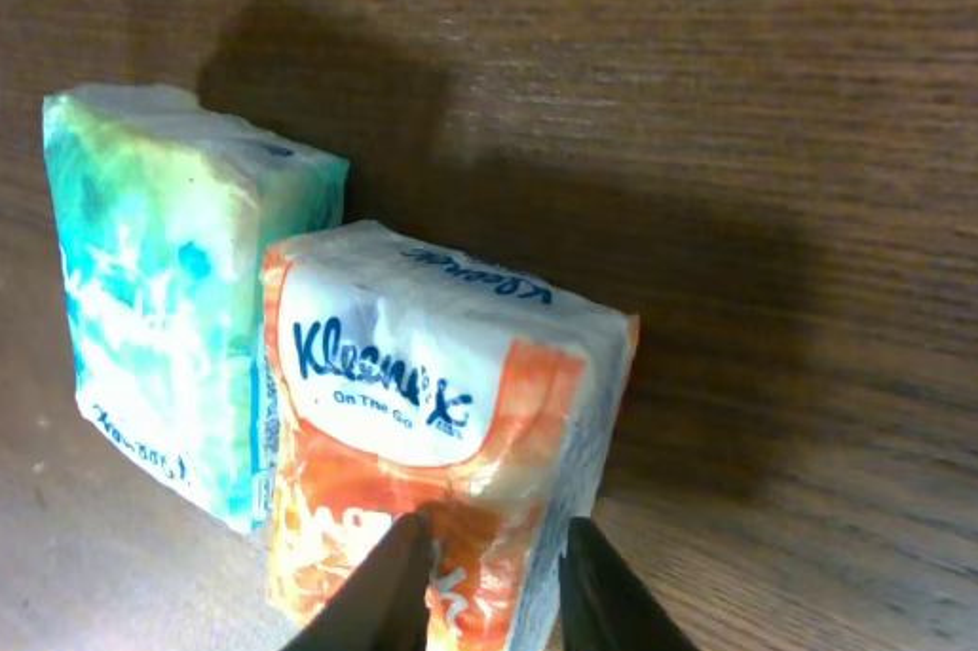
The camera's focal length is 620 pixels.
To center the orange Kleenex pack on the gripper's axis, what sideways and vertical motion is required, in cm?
left: 0.5 / up: 3.4
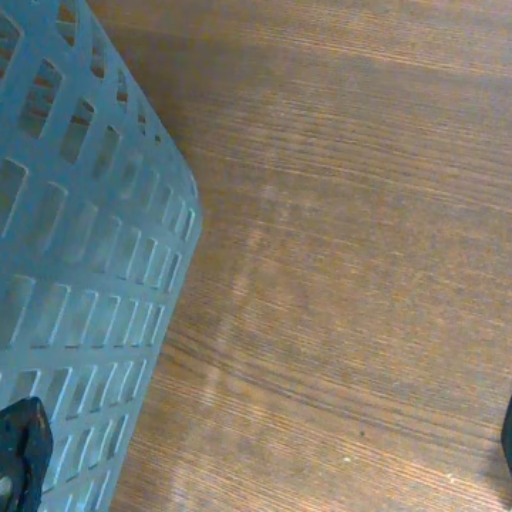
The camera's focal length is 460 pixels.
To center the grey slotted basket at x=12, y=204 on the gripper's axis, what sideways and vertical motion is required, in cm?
left: 9.1 / up: 2.0
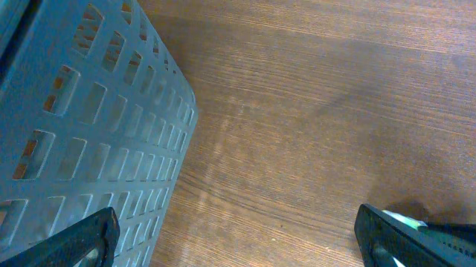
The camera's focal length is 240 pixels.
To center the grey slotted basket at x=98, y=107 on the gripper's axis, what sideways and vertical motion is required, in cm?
left: 9.2 / up: 1.9
